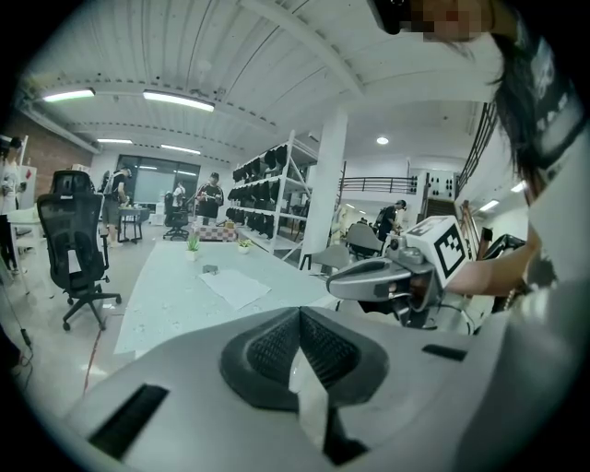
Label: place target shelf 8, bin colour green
Operator: Report the depth value at the spot at pixel (248,158). No need to be exact.
Robot: around 446 centimeters
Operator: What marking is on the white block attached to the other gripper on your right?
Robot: A black-and-white square fiducial marker
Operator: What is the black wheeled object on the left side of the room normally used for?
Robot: Sitting on
Operator: depth of the paper at (234,286)
No need to be exact.
Robot: around 42 centimeters
Operator: Measure the spot at pixel (336,295) to the paper at (234,286), straight line. No need to be exact.
Robot: around 37 centimeters
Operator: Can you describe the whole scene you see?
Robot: You are in a bright, open workspace with a white ceiling, a pale table in front of you, and small potted plants at its far end. Several people are standing around the room, and there are office chairs and a white shelving rack filled with dark items. A person on the right is holding another gripper over the table area.
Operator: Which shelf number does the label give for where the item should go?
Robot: The label says the item should go on shelf 8.
Operator: what depth is the spot at pixel (410,234) at
No need to be exact.
Robot: around 17 centimeters
